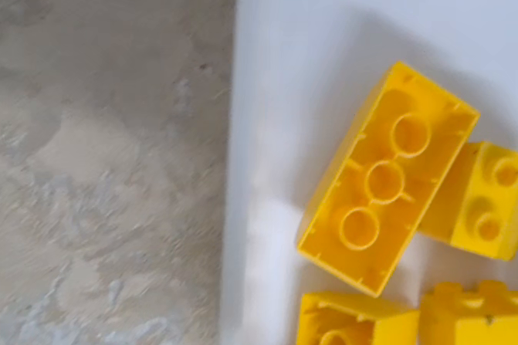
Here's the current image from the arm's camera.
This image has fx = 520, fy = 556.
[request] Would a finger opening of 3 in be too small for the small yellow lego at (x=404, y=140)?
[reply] No.
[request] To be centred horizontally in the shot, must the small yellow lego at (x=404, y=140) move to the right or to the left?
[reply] Left.
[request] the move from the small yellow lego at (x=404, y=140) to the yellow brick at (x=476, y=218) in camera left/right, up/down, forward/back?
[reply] Right by 0.8 in; down by 0.9 in; back by 0.2 in.
